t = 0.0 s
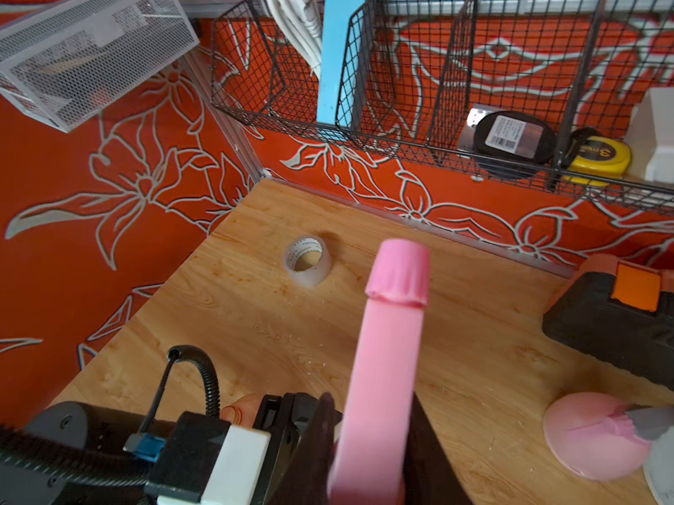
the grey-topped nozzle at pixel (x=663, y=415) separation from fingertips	11.3 inches
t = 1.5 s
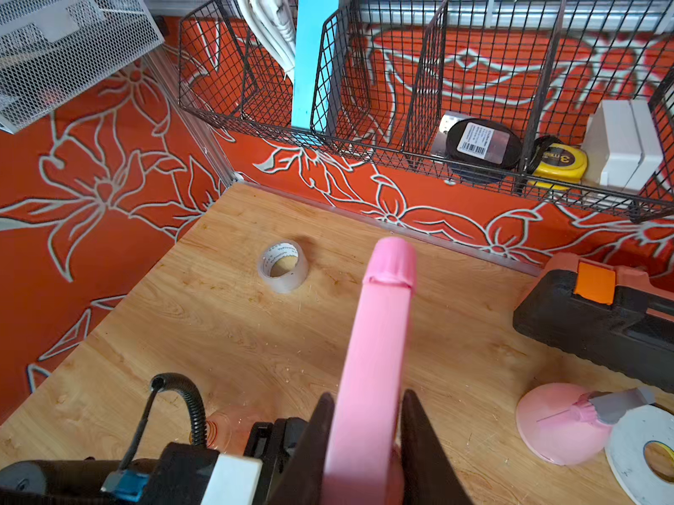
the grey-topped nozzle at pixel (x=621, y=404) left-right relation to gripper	right
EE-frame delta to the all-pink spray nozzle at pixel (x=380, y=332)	right 0.1 inches, up 1.4 inches, back 0.2 inches
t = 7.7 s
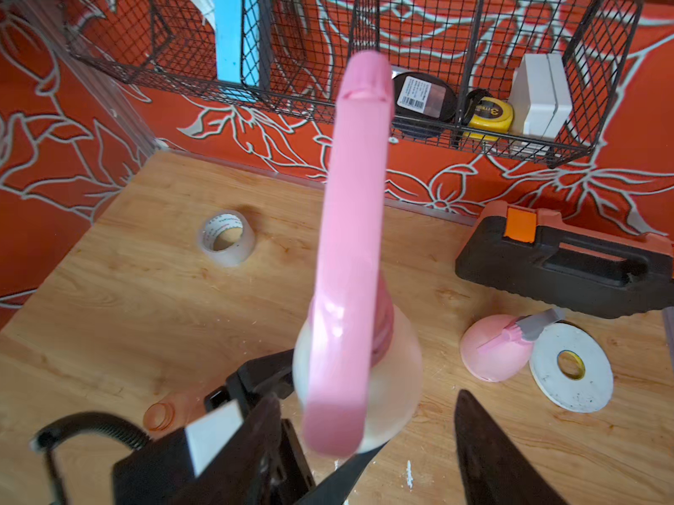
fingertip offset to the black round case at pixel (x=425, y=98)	right 2.4 inches, up 3.4 inches, forward 11.7 inches
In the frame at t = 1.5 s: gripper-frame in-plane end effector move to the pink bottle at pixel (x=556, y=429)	right 7.7 inches, down 8.1 inches
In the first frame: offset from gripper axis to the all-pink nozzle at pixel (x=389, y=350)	right 0.2 inches, up 1.4 inches
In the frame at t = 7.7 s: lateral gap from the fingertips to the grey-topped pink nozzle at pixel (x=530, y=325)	right 6.6 inches
